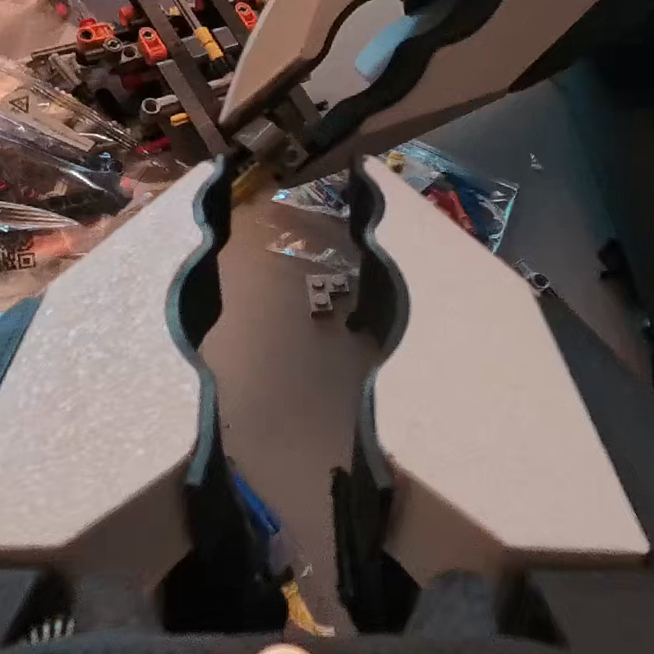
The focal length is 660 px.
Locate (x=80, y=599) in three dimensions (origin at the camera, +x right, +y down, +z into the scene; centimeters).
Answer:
(-2.2, 2.3, 6.1)

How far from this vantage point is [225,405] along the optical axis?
0.224 m

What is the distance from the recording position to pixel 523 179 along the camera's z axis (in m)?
0.304

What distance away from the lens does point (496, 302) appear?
94 mm

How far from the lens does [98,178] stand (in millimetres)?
244

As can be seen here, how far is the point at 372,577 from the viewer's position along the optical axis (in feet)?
0.656

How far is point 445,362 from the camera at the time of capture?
0.085 metres

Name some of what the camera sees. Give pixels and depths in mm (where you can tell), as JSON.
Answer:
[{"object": "grey table", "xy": [567, 203], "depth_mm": 302}, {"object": "yellow axle", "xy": [246, 184]}, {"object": "small dark grey connector", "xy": [264, 133], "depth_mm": 146}]

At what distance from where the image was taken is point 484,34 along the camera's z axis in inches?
6.15

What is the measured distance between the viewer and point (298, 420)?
8.92 inches
